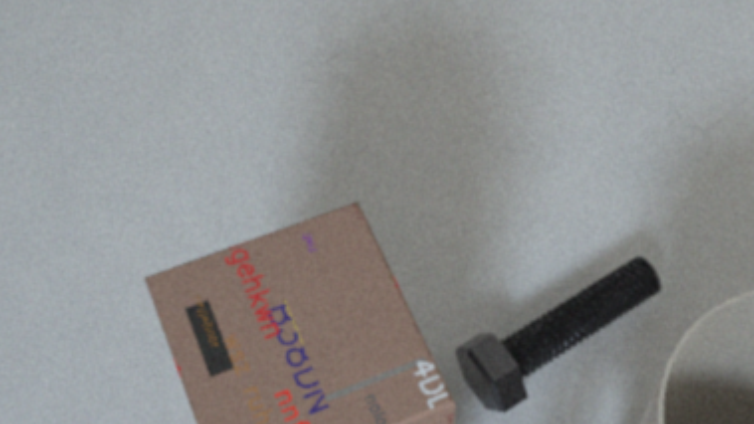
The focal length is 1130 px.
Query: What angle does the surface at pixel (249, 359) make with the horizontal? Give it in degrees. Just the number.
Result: 0
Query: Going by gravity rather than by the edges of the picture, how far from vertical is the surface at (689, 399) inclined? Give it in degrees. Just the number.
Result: 0
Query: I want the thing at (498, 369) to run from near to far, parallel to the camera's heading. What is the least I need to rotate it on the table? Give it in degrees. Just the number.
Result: 61
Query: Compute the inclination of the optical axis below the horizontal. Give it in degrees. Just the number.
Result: 58
